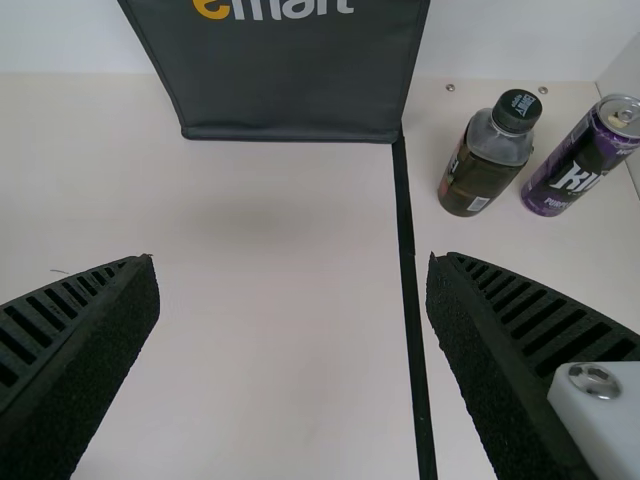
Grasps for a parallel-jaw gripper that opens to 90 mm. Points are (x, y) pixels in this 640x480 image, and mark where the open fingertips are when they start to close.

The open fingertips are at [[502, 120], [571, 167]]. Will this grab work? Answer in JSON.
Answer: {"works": false, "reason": "finger_hits_object"}

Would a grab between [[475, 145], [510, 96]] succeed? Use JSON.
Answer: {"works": true}

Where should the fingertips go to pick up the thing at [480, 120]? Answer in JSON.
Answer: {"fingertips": [[467, 110], [536, 152]]}

